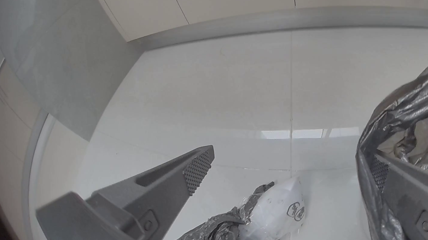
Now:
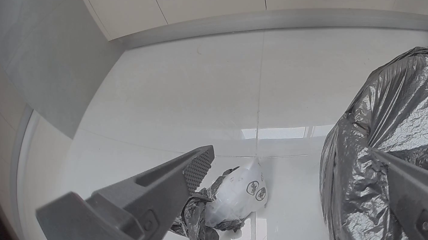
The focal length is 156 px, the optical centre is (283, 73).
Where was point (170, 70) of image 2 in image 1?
[192, 72]
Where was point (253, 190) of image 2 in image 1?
[294, 212]
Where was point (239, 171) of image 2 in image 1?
[278, 192]
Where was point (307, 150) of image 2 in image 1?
[347, 162]
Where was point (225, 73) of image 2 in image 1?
[252, 75]
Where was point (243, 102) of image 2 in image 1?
[274, 108]
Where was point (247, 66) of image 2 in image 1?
[276, 69]
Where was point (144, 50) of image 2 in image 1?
[164, 51]
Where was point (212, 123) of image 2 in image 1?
[241, 131]
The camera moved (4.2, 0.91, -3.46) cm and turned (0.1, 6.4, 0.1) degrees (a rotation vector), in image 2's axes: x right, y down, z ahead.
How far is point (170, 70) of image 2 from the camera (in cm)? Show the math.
Match in image 1: (192, 72)
Lens distortion: too large to triangulate
Depth: about 48.2 cm
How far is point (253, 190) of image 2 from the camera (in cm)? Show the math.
Match in image 1: (294, 212)
Lens distortion: too large to triangulate
Depth: about 20.2 cm
